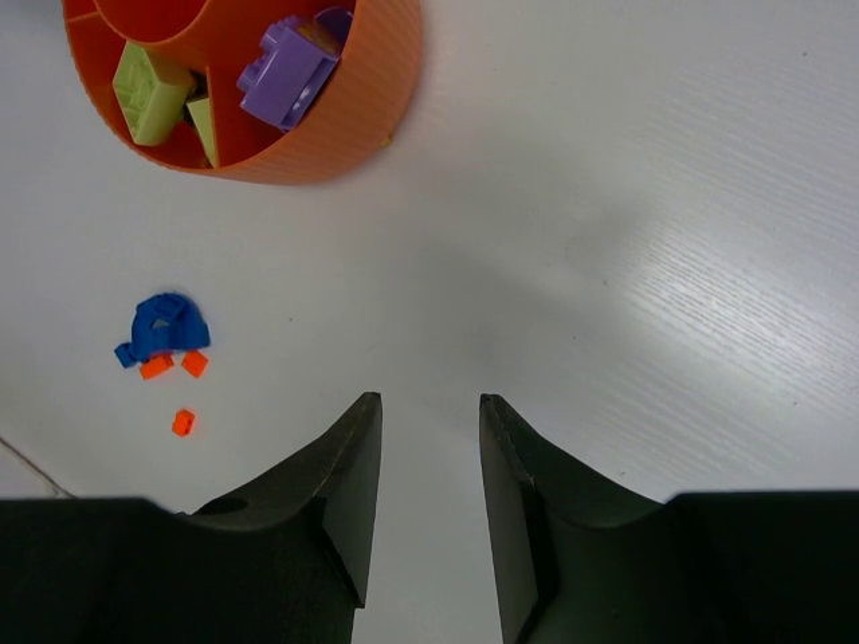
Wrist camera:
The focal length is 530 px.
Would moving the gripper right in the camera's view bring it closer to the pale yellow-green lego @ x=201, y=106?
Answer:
no
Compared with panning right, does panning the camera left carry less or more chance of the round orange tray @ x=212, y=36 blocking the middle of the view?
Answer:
more
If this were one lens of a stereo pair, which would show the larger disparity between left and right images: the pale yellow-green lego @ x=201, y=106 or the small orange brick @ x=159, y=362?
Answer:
the pale yellow-green lego
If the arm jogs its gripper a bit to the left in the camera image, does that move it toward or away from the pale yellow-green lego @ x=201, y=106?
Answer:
toward
